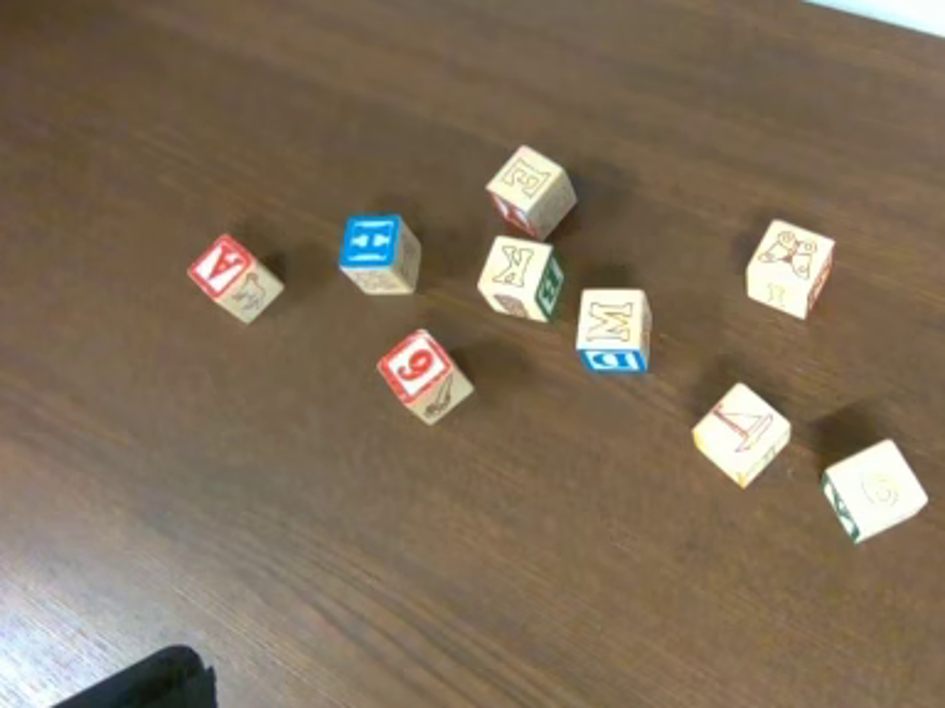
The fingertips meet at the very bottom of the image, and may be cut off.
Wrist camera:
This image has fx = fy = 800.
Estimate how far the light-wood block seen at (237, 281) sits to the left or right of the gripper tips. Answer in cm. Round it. 19 to the left
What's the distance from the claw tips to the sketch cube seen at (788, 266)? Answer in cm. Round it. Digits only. 30
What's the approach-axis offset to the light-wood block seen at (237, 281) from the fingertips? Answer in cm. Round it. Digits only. 34
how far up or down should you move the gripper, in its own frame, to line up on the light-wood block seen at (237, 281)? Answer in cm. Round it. 5 down
